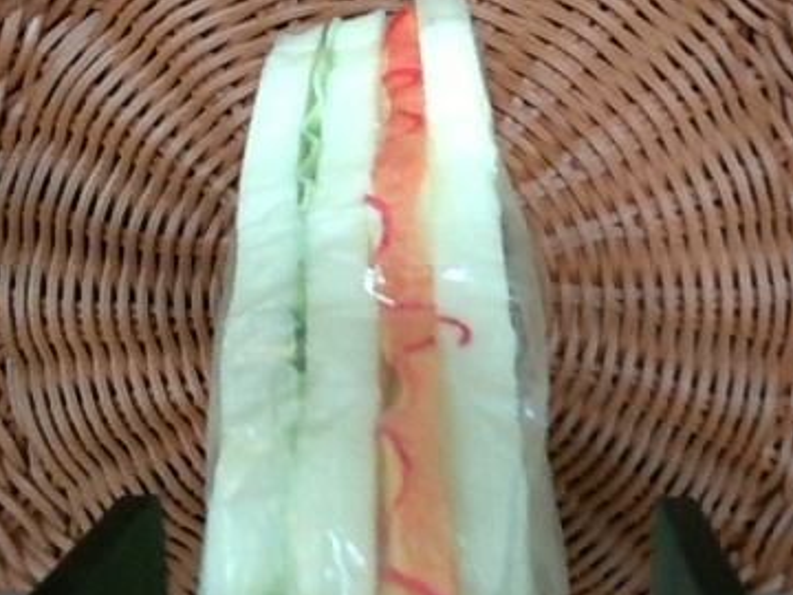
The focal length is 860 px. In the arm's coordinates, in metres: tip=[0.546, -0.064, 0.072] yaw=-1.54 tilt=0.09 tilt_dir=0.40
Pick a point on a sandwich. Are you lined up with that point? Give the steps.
Sandwich: at (379, 428)
Going straight down, the gripper lands at: (416, 514)
Error right in the image ≈ -0.001 m
Error up in the image ≈ 0.028 m
Image right, in the arm's axes = (cos(yaw), sin(yaw)) = (cos(-1.54), sin(-1.54)) = (0.031, -1.000)
Image up, in the arm's axes = (-sin(yaw), cos(yaw)) = (1.000, 0.031)
Move = error right * image right + error up * image up = -0.001 * (0.031, -1.000) + 0.028 * (1.000, 0.031) = (0.028, 0.002) m
New position = tip + move = (0.546, -0.064) + (0.028, 0.002) = (0.574, -0.062) m
Length of the move = sqrt(0.028^2 + 0.002^2) = 0.028 m
Lined up (within 0.02 m)? 0.028 >= 0.02, so no
